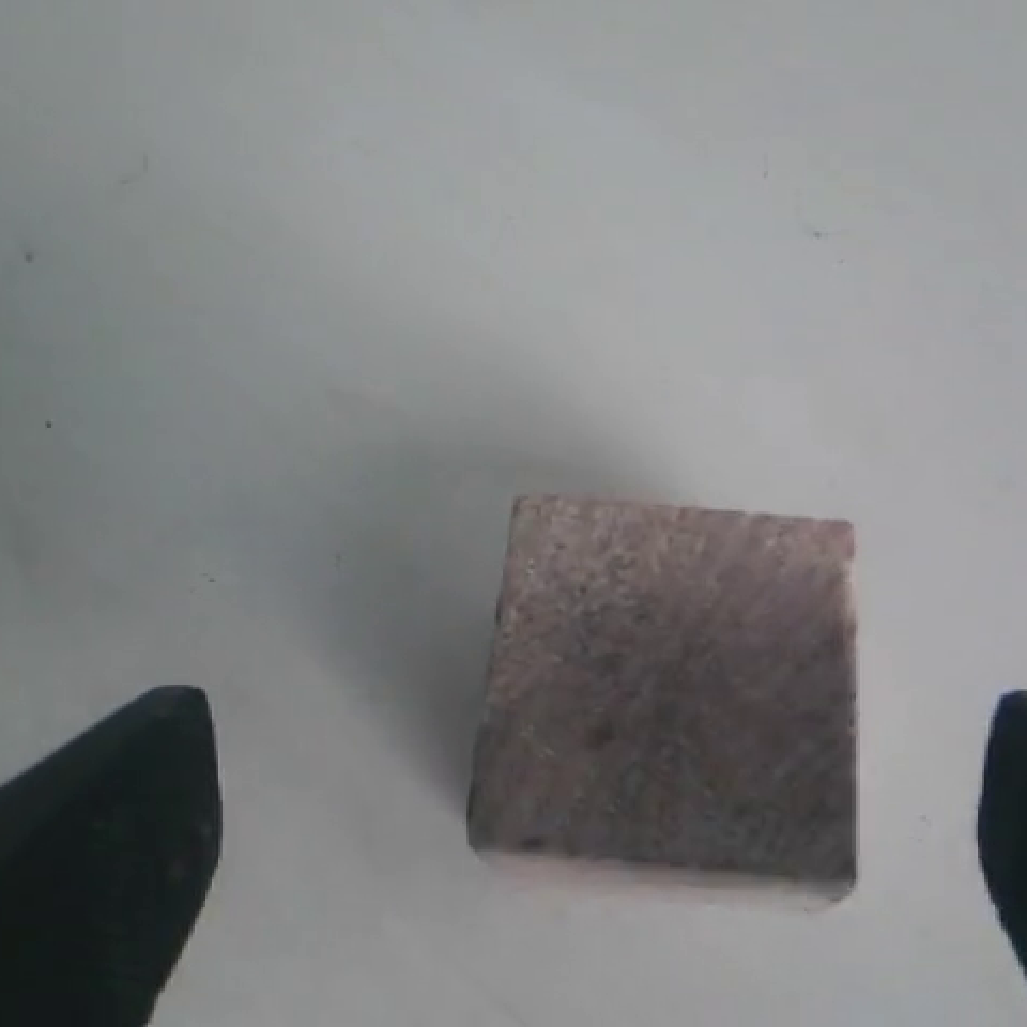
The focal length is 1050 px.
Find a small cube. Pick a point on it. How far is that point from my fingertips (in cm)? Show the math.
Where the fingertips would meet: at (593, 750), depth ~ 12.0 cm
Small cube: at (670, 717), depth ~ 13.0 cm
Ahead = object depth - fingertip depth = 13.0 - 12.0 = 1.0 cm
Right of the fingertips ~ 0.9 cm
Down from the fingertips ~ -0.1 cm
Distance = sqrt(ahead**2 + right**2 + down**2) = sqrt(1.0**2 + 0.9**2 + (-0.1)**2) = 1.3 cm
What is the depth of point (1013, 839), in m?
0.112
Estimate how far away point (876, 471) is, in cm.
20.0
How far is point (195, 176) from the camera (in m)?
0.245
